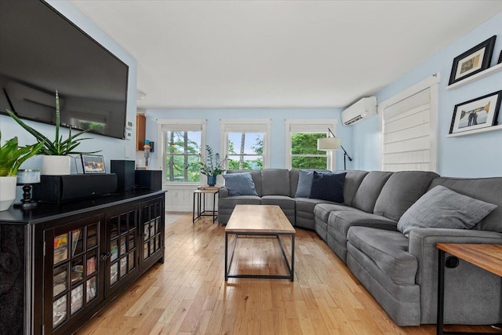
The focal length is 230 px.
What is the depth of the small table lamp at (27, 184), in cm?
134.6
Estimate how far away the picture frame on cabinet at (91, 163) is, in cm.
192.3
